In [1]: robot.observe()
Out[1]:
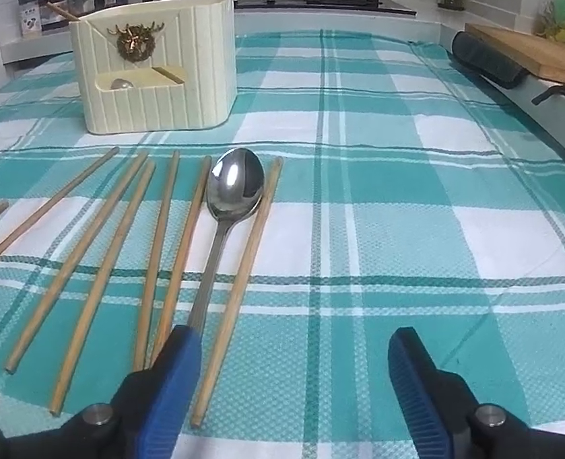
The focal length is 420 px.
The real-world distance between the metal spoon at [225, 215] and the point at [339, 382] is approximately 0.14 meters.
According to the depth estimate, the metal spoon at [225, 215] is 0.26 meters from the camera.
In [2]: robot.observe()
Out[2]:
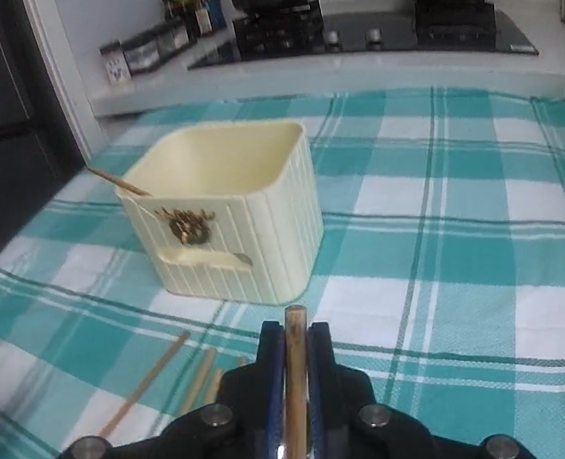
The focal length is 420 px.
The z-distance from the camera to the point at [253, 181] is 0.44 meters.
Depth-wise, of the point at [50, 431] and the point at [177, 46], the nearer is the point at [50, 431].
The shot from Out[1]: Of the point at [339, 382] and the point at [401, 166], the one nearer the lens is the point at [339, 382].
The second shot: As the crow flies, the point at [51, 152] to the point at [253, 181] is 0.79 meters.
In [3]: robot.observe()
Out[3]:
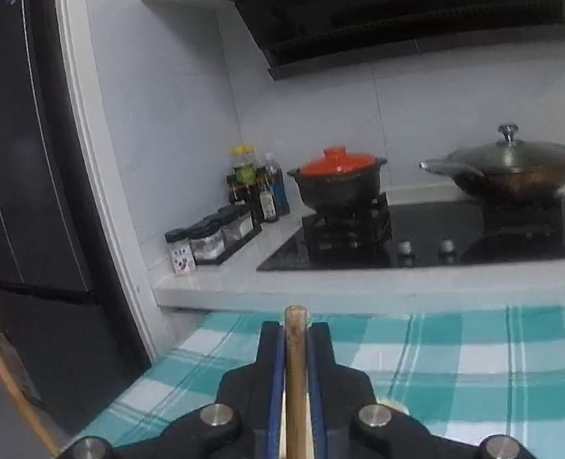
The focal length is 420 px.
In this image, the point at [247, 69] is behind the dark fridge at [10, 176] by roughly 0.25 meters.
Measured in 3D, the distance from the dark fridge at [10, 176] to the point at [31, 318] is 0.51 meters.
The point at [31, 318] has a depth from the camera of 1.23 meters.
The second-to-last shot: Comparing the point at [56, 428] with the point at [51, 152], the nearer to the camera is the point at [56, 428].
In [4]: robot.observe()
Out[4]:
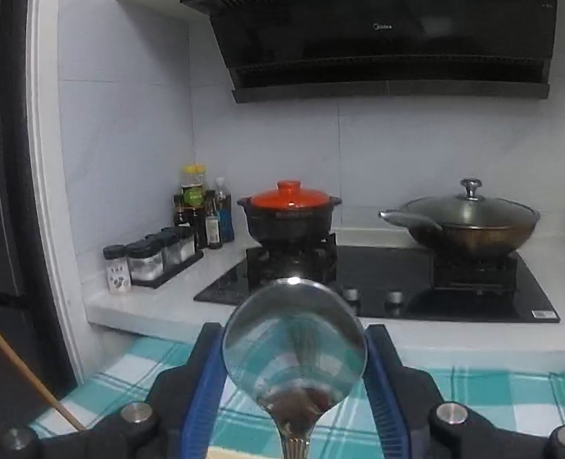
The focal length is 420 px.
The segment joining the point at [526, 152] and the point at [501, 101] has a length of 0.16 meters.
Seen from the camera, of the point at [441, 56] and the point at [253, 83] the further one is the point at [253, 83].
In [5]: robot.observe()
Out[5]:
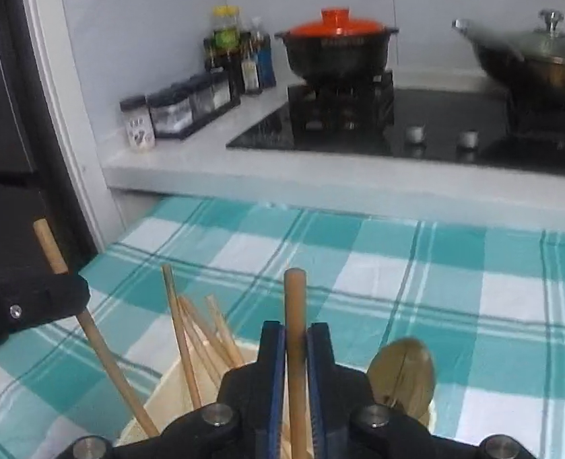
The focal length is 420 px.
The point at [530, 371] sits 0.32 meters from the camera.
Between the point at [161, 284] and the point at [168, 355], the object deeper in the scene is the point at [161, 284].
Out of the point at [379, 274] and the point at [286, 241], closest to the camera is the point at [379, 274].
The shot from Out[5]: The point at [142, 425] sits 0.20 meters from the camera.
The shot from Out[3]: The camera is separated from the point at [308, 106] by 1.23 meters.
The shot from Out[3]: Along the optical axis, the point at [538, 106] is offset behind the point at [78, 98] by 0.18 meters.
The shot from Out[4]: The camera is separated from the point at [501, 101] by 0.97 meters.
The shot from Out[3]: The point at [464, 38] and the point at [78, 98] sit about 0.97 meters from each other.
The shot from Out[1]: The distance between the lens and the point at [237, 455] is 0.14 meters.
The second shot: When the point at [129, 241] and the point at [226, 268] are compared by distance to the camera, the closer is the point at [226, 268].
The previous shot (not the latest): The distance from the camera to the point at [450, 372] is 0.61 meters.
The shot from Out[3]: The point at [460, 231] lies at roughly 0.86 meters from the camera.
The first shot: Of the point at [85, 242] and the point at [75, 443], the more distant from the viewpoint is the point at [85, 242].
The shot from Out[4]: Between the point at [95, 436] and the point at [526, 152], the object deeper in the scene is the point at [526, 152].
